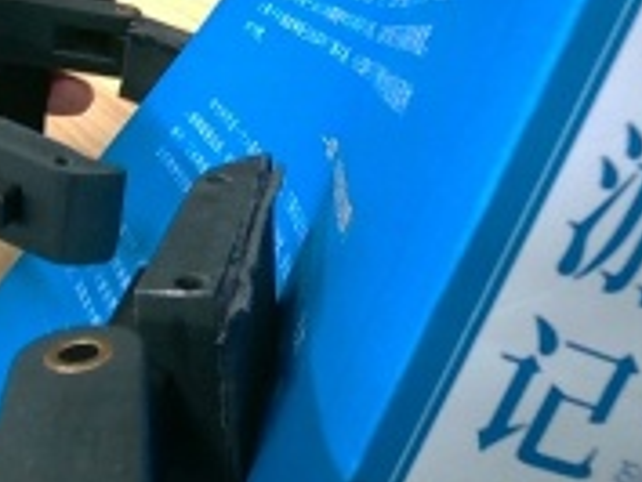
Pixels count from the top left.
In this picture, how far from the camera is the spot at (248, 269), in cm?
7.9 cm from the camera.
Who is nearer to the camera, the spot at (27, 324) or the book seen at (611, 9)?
That's the book seen at (611, 9).
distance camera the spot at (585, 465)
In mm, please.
It's roughly 66 mm from the lens.
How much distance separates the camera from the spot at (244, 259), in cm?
7.9 cm from the camera.
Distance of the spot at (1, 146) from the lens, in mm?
154 mm from the camera.
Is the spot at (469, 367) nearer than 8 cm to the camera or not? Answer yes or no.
Yes.
